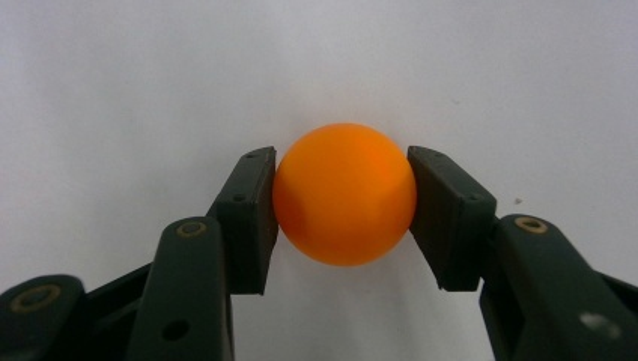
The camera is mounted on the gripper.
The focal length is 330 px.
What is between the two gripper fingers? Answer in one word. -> Ball
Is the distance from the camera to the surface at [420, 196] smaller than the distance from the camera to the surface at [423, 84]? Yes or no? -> Yes.
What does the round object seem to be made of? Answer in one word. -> Plastic
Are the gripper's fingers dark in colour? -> Yes, the gripper's fingers are dark.
